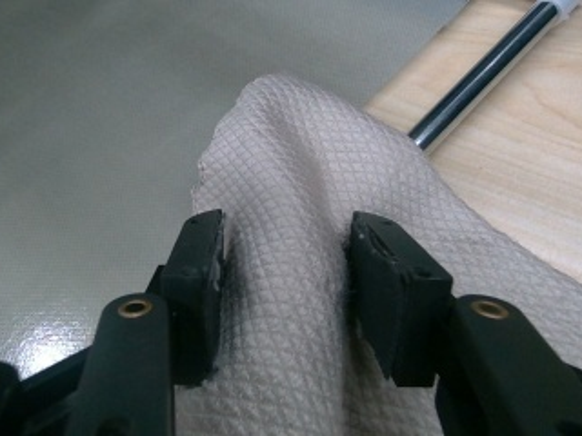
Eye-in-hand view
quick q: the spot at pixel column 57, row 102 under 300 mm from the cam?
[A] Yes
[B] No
A
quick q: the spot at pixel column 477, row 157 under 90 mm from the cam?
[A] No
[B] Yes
A
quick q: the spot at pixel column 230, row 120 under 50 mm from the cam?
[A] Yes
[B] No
B
